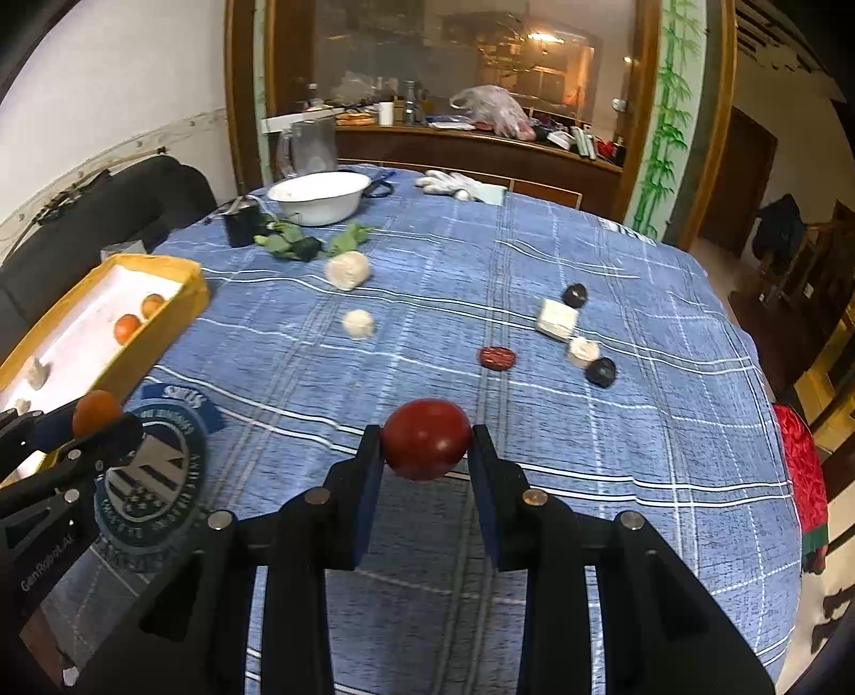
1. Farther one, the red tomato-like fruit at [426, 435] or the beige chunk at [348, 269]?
The beige chunk.
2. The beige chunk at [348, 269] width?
About 40 mm.
